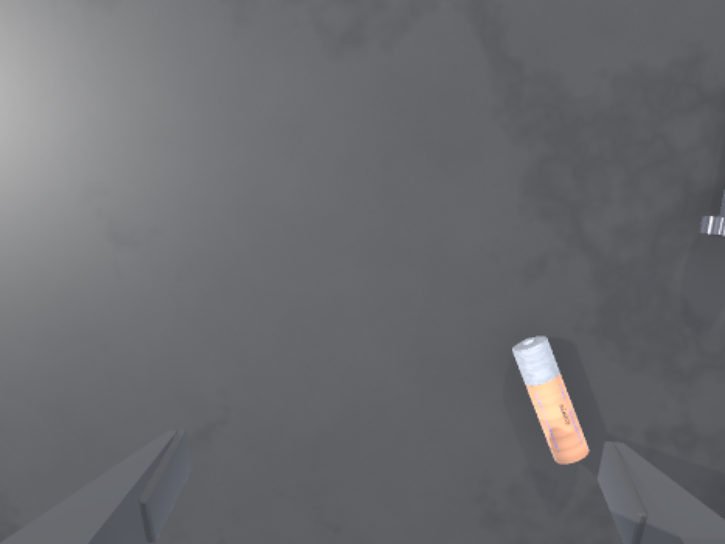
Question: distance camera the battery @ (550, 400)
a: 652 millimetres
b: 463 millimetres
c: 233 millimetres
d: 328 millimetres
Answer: c

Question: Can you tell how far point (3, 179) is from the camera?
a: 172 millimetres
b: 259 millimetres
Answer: b

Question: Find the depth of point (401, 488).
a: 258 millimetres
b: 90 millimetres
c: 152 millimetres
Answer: a

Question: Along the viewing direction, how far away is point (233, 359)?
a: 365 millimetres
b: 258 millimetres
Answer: b

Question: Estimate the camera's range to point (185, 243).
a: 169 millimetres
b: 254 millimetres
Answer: b

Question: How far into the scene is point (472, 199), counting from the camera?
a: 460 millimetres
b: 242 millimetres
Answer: b

